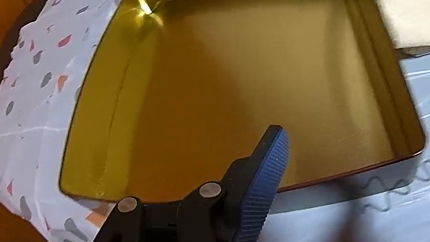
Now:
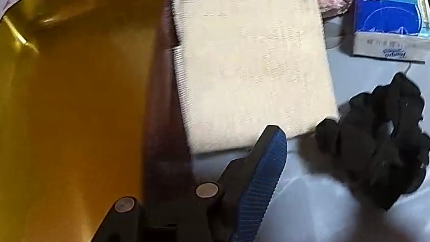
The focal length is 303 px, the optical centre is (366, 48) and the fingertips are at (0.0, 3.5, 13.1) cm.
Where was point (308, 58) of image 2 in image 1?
out of view
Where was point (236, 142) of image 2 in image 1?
[423, 42]
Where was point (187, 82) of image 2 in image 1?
[387, 10]
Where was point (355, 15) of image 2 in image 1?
out of view
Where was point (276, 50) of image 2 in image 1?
out of view
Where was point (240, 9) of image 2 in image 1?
out of view
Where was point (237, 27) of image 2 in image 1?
out of view
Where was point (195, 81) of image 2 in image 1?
[392, 9]
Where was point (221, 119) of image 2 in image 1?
[411, 29]
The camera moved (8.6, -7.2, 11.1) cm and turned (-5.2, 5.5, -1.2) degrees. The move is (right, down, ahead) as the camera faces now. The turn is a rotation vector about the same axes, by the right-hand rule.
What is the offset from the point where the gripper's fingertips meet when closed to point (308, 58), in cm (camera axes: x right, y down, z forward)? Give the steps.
Same point in image 1: out of view, so can't triangulate
Estimated depth ≈ 16.7 cm
Right of the camera = (x − centre x) × depth ÷ focal length = (308 − 366) × 16.7 ÷ 303 = -3.2 cm
Down from the camera = (y − centre y) × depth ÷ focal length = (58 − 48) × 16.7 ÷ 303 = 0.6 cm
Offset = (right, down, depth) − fingertips = (-3.2, 0.6, 16.7) − (0.0, 3.5, 13.1) = (-3.2, -2.9, 3.6) cm
Would closing now pinch that exact spot? no
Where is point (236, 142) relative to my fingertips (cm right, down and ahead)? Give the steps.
Same point in image 1: (423, 42)
Lens distortion: too large to triangulate
Estimated depth ≈ 13.6 cm
Right of the camera ≈ -6.5 cm
Down from the camera ≈ 4.7 cm
Offset = (right, down, depth) − fingertips = (-6.5, 4.7, 13.6) − (0.0, 3.5, 13.1) = (-6.5, 1.2, 0.5) cm
Would closing now pinch that exact spot? no
